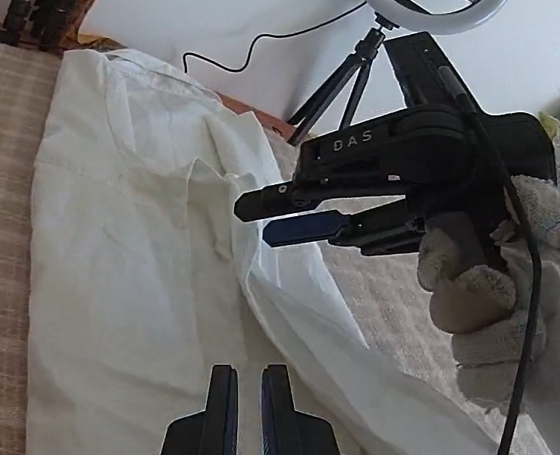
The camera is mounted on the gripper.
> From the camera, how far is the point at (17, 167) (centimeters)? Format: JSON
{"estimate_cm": 29.6}
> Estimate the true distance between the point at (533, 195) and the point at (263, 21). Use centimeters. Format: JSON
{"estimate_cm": 50.4}
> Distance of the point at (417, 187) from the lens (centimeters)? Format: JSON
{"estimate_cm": 24.1}
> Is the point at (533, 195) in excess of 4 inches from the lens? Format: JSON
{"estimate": true}
